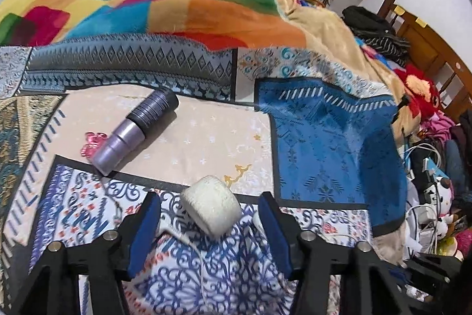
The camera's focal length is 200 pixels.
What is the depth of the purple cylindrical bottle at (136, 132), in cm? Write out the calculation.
Actual size ≈ 2.3 cm
Edges: (123, 119), (144, 140)
Size in pixels = √((144 − 123)² + (140 − 119)²) = 30 px
Depth = focal length × actual size ÷ size in pixels = 200 × 2.3 ÷ 30 = 15.3 cm
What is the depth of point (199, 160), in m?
0.163
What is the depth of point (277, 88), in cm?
26.0
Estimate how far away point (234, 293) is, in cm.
11.1
